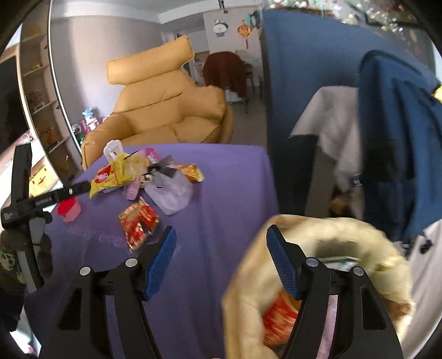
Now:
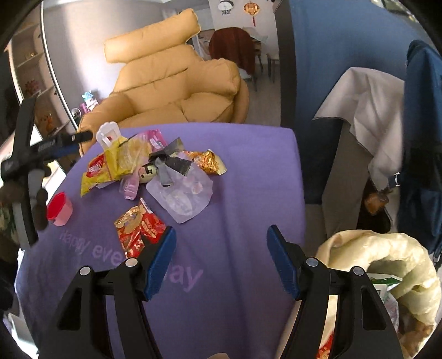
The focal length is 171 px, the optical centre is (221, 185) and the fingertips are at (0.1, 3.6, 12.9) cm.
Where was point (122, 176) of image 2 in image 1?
[125, 182]
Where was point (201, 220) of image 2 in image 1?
[184, 213]
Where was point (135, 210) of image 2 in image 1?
[135, 206]
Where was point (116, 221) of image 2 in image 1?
[119, 214]
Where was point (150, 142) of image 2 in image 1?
[147, 158]
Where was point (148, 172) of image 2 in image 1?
[146, 179]
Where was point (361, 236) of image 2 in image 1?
[304, 220]
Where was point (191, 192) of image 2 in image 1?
[177, 194]
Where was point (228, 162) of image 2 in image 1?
[206, 173]
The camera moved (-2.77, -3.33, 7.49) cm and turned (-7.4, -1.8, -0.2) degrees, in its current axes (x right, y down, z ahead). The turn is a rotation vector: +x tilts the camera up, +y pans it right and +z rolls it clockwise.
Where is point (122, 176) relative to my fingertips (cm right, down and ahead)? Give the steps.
In image 1: (125, 182)
Lens distortion: large, but it has little effect on this depth
Corrected for the turn = (125, 182) rotated by (7.4, 1.8, 0.2) degrees = (131, 160)
Disparity in y = 160 - 176 = -16 px
Pixels from centre = 160 - 185 = -25 px
Depth = (focal length * move down - pixels from centre * move ahead) / disparity = (171 * (-3.33) - (-25) * 7.49) / (-16) = (-569.43 - (-187.25)) / (-16) = -382.18 / (-16) = 23.9 cm
Right of the camera ~ -15.7 cm
Down from the camera ~ -1.5 cm
From the fingertips = (right, down, depth) - fingertips = (-15.7, -1.5, 23.9) - (0.1, 3.6, 12.9) = (-15.8, -5.1, 11.0) cm
Between the fingers? no
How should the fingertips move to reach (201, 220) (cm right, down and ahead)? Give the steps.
In image 1: (184, 213)
Lens distortion: small
Corrected for the turn = (184, 213) rotated by (7.4, 1.8, 0.2) degrees = (190, 190)
Disparity in y = 190 - 220 = -30 px
Pixels from centre = 190 - 185 = 5 px
Depth = (focal length * move down - pixels from centre * move ahead) / disparity = (171 * (-3.33) - 5 * 7.49) / (-30) = (-569.43 - 37.45) / (-30) = -606.88 / (-30) = 20.2 cm
Right of the camera = (x - centre x) * depth / focal length = (201 - 221) * 20.2 / 171 = -2.4 cm
Down from the camera = (y - centre y) * depth / focal length = (220 - 185) * 20.2 / 171 = 4.1 cm
From the fingertips = (right, down, depth) - fingertips = (-2.4, 4.1, 20.2) - (0.1, 3.6, 12.9) = (-2.5, 0.5, 7.3) cm
Between the fingers? no
